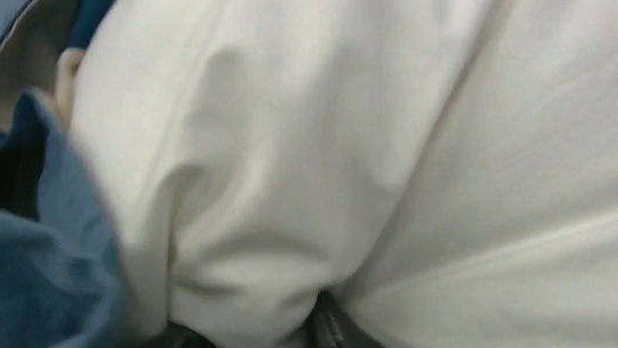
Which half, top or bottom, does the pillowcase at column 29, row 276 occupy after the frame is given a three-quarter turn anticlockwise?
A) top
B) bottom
A
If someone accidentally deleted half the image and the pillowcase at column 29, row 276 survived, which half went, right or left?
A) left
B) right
B
